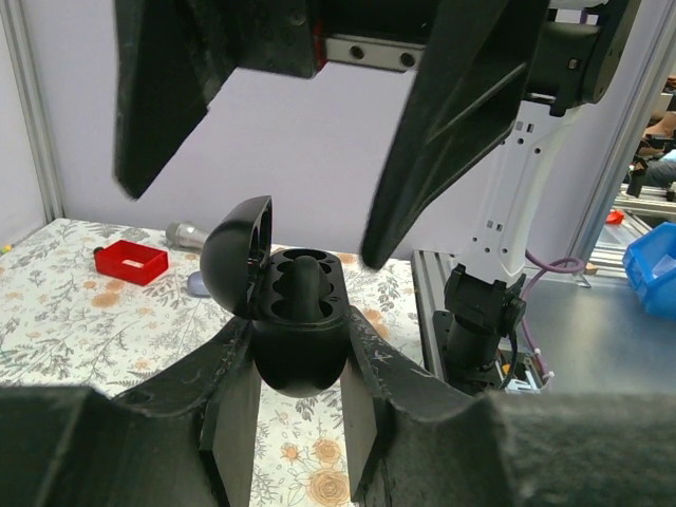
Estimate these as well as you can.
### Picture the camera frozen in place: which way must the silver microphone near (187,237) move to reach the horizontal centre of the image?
Right

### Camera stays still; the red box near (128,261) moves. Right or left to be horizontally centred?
Right

